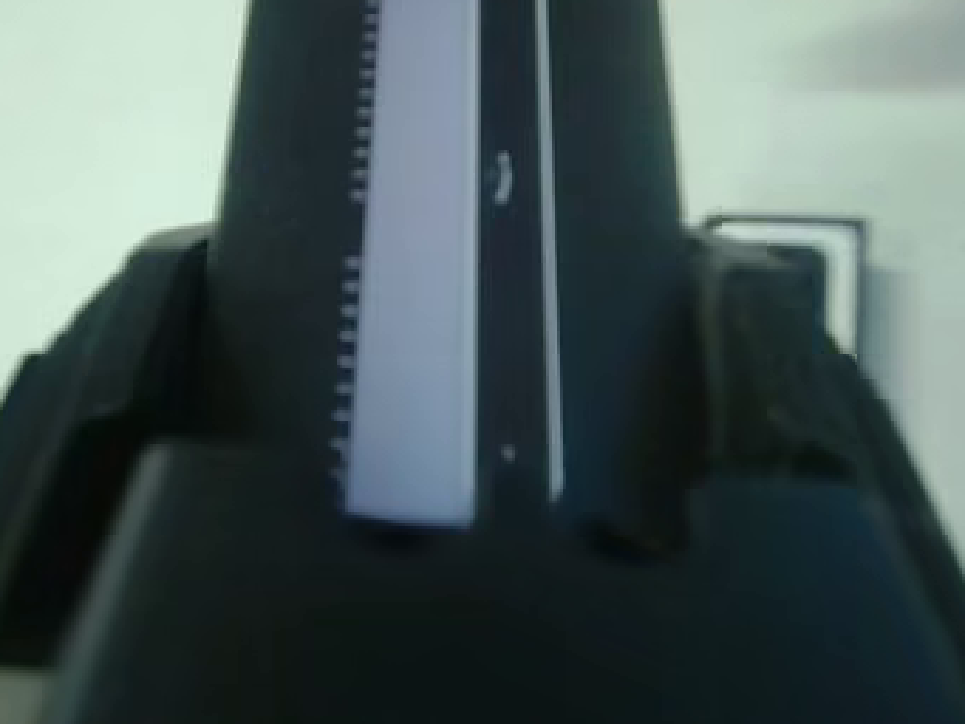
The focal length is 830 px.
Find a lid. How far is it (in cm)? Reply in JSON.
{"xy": [454, 171], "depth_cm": 9.9}
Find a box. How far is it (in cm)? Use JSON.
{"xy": [822, 264], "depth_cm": 24.9}
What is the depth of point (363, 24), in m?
0.107
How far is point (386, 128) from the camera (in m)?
0.101
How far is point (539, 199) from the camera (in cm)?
9.8
